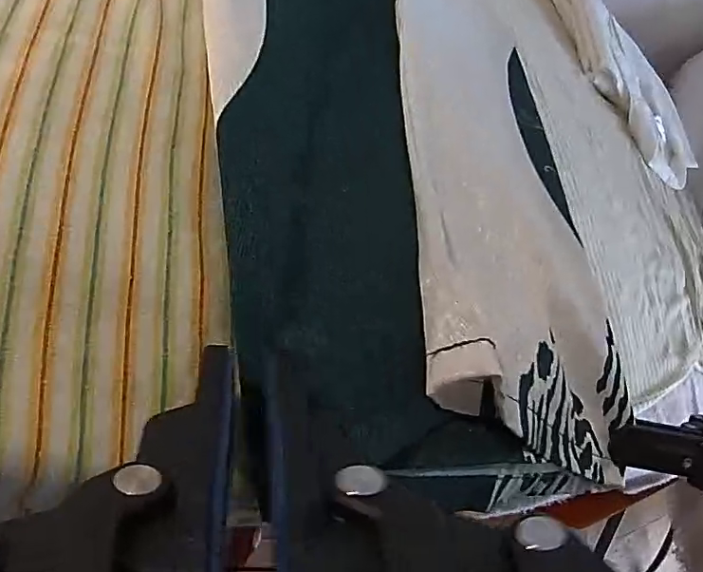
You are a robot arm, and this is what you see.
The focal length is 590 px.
When pixel (565,16) and pixel (401,199) are compared by distance to the camera, the closer is pixel (401,199).
Judging by eye, pixel (360,342) is 6.6 inches from the camera.
Measured from the camera, pixel (619,269) is 15.6 inches away.
Pixel (120,317) is at a depth of 5.3 inches.
